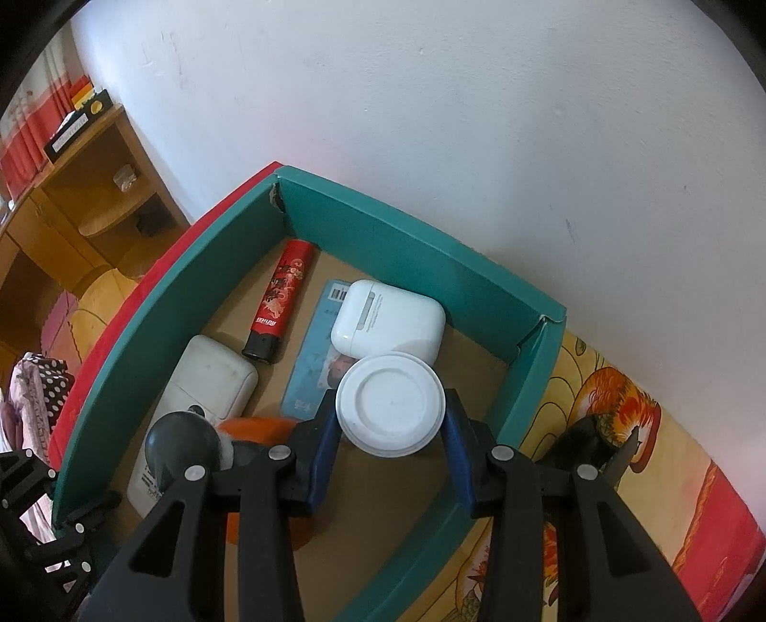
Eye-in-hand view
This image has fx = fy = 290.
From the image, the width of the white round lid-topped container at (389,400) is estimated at 4.0 centimetres.
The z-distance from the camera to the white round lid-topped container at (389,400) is 10.4 centimetres.
